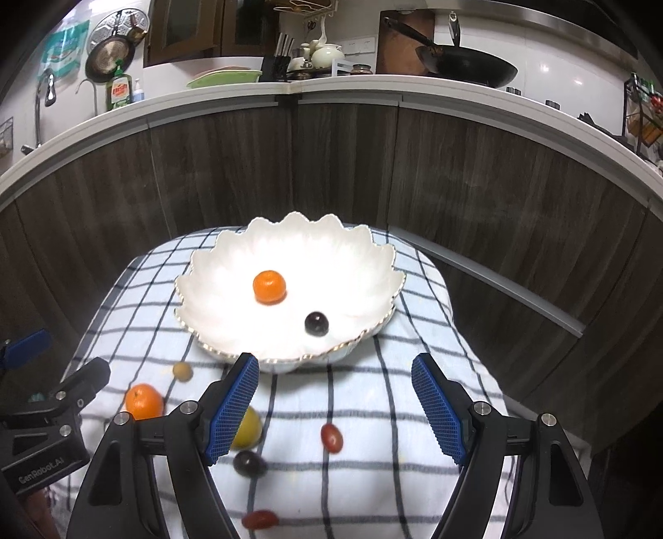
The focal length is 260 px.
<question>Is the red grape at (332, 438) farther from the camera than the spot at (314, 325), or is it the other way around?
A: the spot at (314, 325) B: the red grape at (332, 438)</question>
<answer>A</answer>
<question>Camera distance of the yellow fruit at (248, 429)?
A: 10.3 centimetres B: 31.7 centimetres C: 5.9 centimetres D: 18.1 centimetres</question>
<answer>D</answer>
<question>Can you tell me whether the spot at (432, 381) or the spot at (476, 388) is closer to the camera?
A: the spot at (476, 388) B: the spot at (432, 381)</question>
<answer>B</answer>
